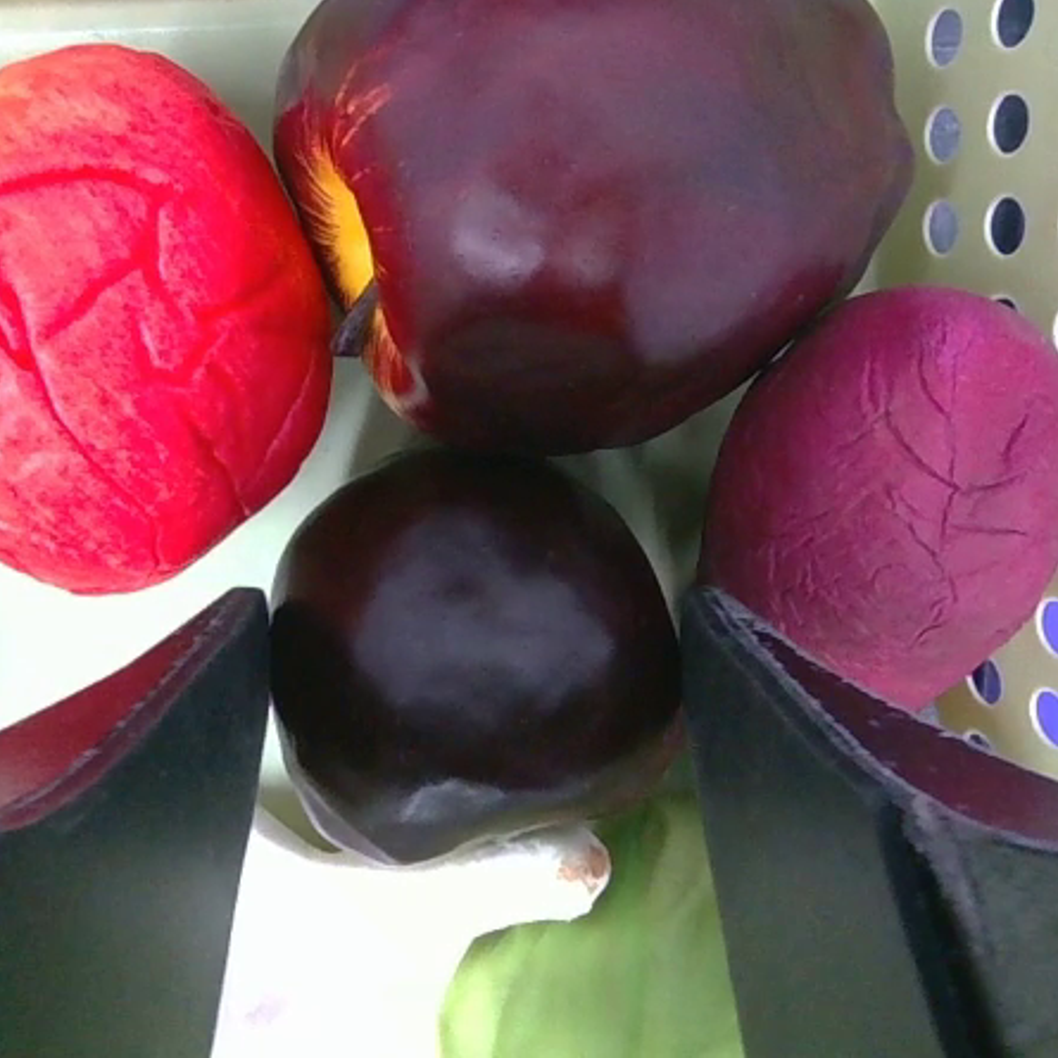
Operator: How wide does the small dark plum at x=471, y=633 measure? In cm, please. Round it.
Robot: My estimate is 5 centimetres.
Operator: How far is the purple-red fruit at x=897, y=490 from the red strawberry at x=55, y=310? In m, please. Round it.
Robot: Close to 0.10 metres.
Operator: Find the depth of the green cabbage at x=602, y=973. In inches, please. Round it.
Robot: The green cabbage at x=602, y=973 sits about 6 inches away.
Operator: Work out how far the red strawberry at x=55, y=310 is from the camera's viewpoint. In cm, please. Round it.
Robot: 11 centimetres.
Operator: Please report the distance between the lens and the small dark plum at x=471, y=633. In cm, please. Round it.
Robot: That's 13 centimetres.
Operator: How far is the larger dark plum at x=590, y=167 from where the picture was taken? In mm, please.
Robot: The depth is 110 millimetres.
